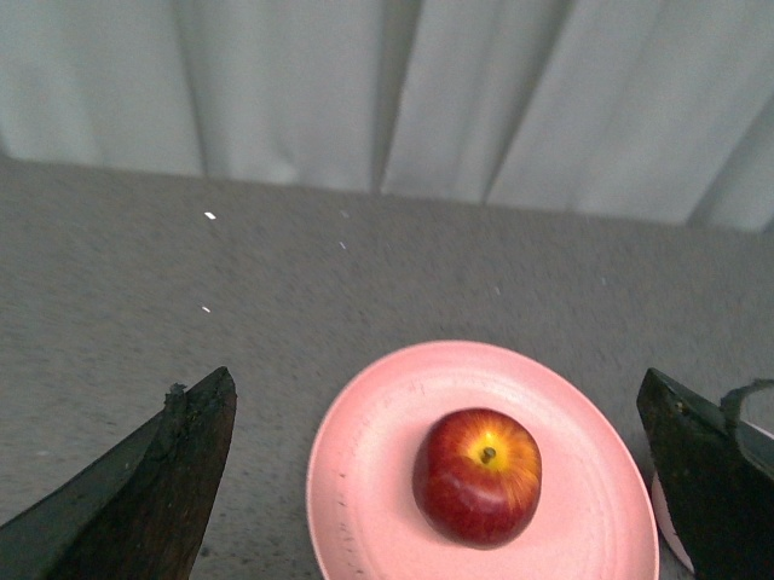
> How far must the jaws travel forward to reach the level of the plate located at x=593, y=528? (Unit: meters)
0.121 meters ahead.
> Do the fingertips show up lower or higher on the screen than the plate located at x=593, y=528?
The fingertips are higher in the photo.
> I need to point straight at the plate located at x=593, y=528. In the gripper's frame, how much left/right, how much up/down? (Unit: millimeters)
In the gripper frame, pointing the fingers straight at the plate located at x=593, y=528 calls for a shift of 129 millimeters right and 229 millimeters down.
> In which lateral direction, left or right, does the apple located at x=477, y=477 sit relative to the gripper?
Right, I think.
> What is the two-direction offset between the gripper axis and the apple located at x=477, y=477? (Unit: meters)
The sideways and vertical offset from the gripper's axis to the apple located at x=477, y=477 is 0.040 meters right and 0.152 meters down.
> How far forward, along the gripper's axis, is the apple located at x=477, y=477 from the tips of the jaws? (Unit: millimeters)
About 100 millimeters.
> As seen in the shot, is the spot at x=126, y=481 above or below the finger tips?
In the shot, the spot at x=126, y=481 is below the finger tips.
